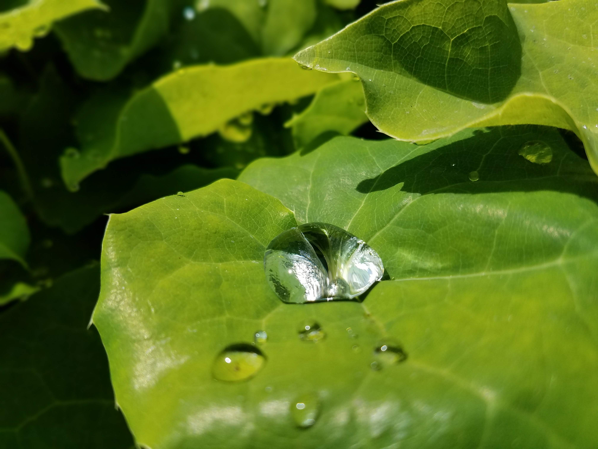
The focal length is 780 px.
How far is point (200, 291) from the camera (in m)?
0.05
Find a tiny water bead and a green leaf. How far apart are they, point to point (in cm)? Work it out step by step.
Tiny water bead: at (320, 264), depth: about 5.7 cm
Green leaf: at (182, 108), depth: about 7.3 cm
Difference across the image: about 1.9 cm
Depth difference = 7.3 - 5.7 = 1.6 cm
Distance = sqrt(difference across the image^2 + depth difference^2) = sqrt(1.9^2 + 1.6^2) = 2.5 cm
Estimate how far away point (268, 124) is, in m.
0.08
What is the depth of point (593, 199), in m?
0.05
